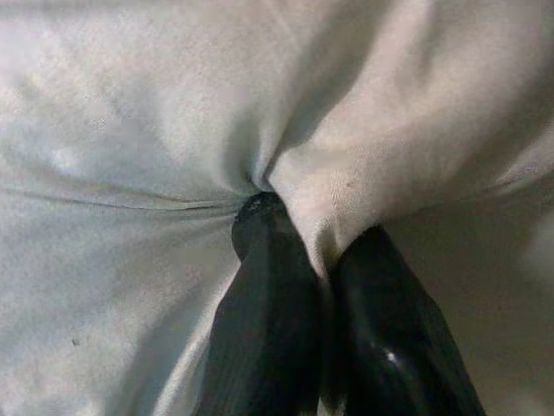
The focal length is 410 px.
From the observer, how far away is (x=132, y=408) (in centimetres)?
10.1

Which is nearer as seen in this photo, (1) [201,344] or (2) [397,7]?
(2) [397,7]

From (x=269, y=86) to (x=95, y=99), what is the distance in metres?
0.04

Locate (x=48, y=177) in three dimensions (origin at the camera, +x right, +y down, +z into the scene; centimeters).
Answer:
(-5.0, -0.7, 9.0)

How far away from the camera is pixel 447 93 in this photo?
7.3cm

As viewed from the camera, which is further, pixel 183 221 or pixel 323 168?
pixel 183 221

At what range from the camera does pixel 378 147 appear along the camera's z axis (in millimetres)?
72

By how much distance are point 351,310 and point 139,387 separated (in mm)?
65

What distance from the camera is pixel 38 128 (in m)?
0.09

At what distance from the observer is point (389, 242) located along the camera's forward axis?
2.64 inches

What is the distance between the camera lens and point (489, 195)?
8.8cm

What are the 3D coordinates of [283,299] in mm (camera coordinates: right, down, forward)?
(1, 14, 62)

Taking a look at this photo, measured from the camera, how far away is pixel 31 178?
0.09 m

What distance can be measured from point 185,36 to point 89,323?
7.0 centimetres

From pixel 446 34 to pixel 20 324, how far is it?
0.11 meters

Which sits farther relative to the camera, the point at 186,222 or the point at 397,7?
the point at 186,222

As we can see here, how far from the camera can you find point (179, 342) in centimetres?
10.0

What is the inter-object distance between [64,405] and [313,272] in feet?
0.25

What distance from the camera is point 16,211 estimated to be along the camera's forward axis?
0.09 m

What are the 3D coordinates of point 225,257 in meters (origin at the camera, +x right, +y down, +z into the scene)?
(-0.012, 0.012, 0.096)
